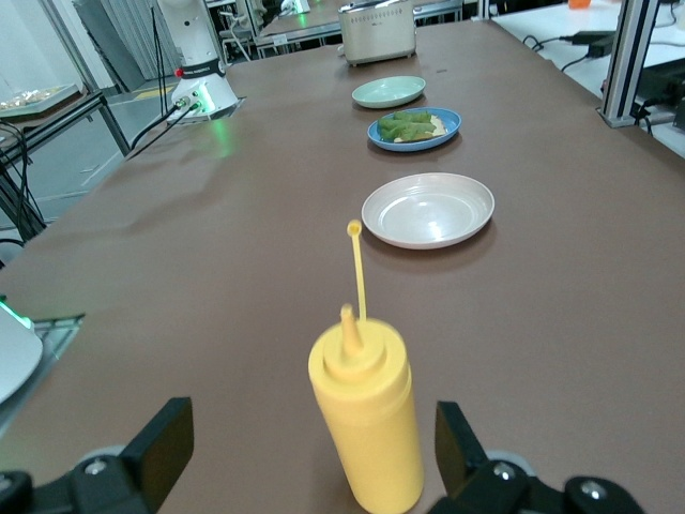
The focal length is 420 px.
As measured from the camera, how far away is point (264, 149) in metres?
1.00

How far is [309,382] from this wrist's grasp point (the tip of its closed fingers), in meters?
0.29

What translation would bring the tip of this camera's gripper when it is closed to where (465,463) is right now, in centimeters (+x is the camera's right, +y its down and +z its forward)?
(4.4, -0.4, -5.1)

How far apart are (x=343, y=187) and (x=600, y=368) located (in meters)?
0.51

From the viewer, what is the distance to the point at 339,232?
0.65 m

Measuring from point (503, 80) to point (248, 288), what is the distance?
90.2 cm

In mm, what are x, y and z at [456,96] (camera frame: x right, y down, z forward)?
(283, -411, 1047)

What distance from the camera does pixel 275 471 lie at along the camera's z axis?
1.215 feet

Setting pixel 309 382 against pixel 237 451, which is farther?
pixel 309 382

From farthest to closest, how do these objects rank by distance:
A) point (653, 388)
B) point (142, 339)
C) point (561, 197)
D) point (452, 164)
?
point (452, 164), point (561, 197), point (142, 339), point (653, 388)

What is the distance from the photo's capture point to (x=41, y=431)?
45.6 cm

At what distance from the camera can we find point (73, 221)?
87.7 cm

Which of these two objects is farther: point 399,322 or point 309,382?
point 399,322

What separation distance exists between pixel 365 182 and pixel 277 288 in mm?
299

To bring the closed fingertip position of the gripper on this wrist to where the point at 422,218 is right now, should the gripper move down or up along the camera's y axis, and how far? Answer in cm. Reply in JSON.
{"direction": "up", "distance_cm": 12.0}

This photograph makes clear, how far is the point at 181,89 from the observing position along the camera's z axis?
4.162 feet

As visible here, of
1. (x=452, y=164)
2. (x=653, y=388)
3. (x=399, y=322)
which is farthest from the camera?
(x=452, y=164)

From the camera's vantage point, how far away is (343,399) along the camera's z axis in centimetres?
23.0

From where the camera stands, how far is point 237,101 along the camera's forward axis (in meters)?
1.35

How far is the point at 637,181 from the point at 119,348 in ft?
2.55

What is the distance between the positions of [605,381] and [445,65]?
1162mm

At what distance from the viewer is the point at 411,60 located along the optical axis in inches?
55.57

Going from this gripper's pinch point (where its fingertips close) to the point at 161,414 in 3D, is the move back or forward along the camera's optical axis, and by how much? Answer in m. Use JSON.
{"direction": "back", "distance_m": 0.030}

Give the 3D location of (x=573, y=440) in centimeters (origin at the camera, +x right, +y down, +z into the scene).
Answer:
(19.1, 15.2, 34.4)

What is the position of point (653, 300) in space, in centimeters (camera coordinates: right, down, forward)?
(33.2, 4.5, 44.1)

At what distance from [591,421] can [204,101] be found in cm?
128.0
